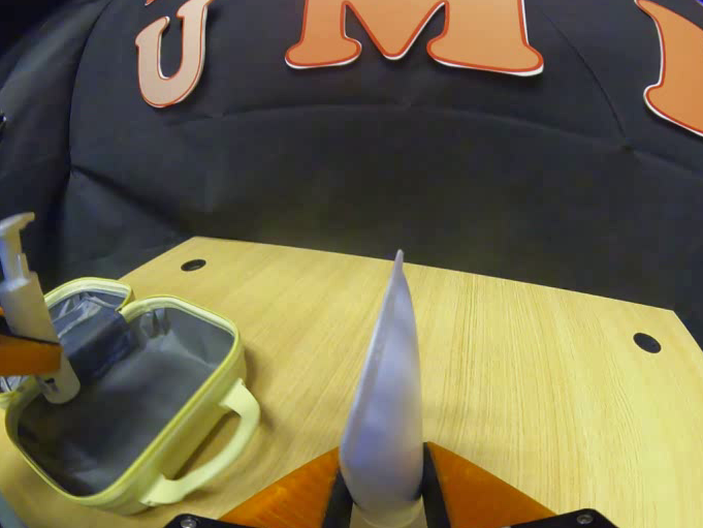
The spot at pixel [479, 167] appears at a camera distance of 432 millimetres.
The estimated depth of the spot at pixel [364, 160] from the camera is 489 millimetres.
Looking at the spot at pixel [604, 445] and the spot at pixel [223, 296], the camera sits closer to the spot at pixel [604, 445].
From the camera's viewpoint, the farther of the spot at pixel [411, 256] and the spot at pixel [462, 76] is the spot at pixel [411, 256].
